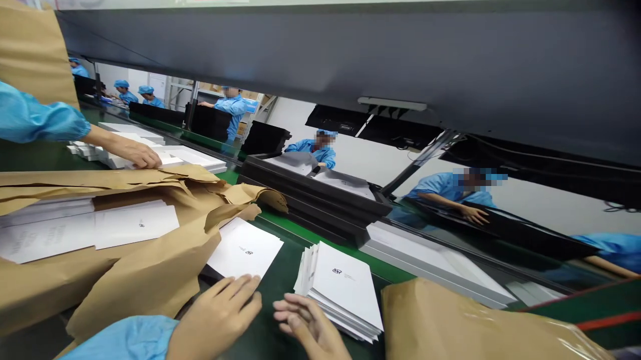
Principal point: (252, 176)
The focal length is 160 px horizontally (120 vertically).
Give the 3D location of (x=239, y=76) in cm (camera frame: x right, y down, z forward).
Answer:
(-11.0, -113.0, 132.9)

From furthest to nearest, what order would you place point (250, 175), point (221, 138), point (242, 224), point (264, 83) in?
point (221, 138) > point (264, 83) > point (250, 175) > point (242, 224)

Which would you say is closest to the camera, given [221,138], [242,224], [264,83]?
[242,224]

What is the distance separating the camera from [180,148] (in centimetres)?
91.2

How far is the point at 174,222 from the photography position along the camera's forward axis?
0.39 metres

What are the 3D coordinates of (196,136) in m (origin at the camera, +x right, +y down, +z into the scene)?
(-0.691, -0.651, 1.939)

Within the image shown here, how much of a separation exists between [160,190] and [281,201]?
15.29 inches

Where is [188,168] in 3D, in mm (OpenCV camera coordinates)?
(-221, -34, 539)

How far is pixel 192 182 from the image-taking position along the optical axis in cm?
60.6

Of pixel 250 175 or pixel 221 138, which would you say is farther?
pixel 221 138

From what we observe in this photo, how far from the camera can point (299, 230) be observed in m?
0.51

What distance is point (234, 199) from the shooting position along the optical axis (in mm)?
441

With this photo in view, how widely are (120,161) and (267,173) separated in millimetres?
452

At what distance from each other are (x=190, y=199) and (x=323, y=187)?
0.41 metres

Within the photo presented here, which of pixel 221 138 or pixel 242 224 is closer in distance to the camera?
pixel 242 224

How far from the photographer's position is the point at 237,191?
481 mm

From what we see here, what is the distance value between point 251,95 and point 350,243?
2.65 meters

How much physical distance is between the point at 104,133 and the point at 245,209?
1.351 feet

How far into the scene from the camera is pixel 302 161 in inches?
24.72

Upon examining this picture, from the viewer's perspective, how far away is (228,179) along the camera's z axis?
0.79 metres

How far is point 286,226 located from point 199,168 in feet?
1.32

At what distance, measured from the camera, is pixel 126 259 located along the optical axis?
0.21 metres

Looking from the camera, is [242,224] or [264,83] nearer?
[242,224]
